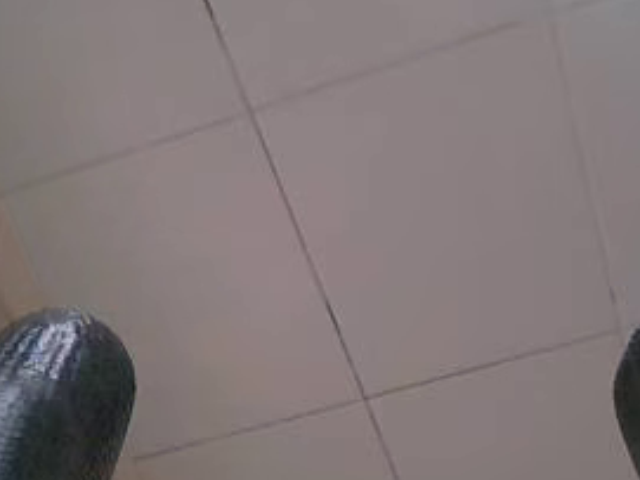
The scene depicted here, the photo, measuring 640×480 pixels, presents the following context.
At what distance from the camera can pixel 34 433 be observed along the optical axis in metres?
0.076

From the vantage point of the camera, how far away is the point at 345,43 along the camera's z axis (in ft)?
1.901

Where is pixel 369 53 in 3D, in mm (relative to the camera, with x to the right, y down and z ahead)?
(30, -113, 583)

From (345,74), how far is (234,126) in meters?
0.078

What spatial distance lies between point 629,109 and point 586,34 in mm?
59

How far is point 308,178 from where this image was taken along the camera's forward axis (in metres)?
0.627

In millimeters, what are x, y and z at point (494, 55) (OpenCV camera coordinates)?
(105, -111, 581)

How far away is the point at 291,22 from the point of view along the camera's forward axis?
0.573 metres

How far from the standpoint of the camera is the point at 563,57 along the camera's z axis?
22.87 inches

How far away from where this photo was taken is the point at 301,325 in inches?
27.24

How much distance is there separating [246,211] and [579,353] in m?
0.268

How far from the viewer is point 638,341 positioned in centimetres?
9.6

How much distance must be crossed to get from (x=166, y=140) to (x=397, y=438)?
0.305 m

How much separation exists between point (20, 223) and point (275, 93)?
200mm

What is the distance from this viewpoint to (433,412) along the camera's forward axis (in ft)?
2.422

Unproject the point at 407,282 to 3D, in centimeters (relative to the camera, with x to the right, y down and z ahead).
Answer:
(6.0, 3.0, 67.1)

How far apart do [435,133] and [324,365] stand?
0.668ft

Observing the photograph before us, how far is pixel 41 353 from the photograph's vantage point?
0.279 feet
